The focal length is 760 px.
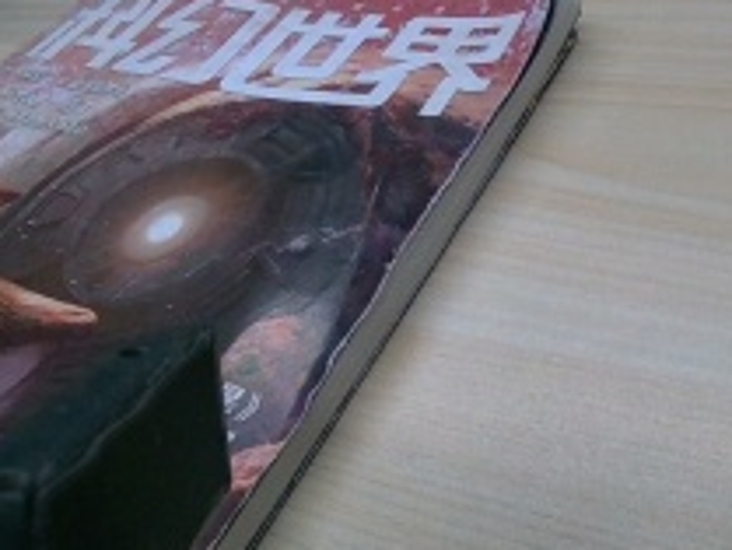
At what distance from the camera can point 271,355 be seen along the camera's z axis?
155 mm

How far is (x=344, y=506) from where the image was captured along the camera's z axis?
135 mm

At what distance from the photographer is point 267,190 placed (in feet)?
0.622

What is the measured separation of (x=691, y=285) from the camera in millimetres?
141

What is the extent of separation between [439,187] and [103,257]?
0.272 feet

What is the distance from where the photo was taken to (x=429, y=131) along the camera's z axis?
0.603 feet

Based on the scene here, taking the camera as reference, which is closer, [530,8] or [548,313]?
[548,313]

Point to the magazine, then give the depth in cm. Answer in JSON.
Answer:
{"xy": [180, 201], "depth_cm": 19.9}

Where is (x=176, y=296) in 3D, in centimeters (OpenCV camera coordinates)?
(-4.0, 0.5, 17.5)

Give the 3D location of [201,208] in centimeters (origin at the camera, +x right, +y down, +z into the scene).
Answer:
(-3.9, -1.6, 19.4)

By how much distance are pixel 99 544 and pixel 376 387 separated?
84mm

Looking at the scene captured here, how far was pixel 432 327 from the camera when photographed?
155 millimetres

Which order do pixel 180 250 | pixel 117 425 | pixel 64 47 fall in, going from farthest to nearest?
pixel 64 47 > pixel 180 250 > pixel 117 425

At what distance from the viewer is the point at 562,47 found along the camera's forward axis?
196 millimetres

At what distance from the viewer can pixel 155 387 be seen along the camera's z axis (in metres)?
0.079

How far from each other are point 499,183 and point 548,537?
0.086m

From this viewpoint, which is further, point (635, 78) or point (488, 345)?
point (635, 78)

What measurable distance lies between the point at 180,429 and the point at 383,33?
16.6 centimetres
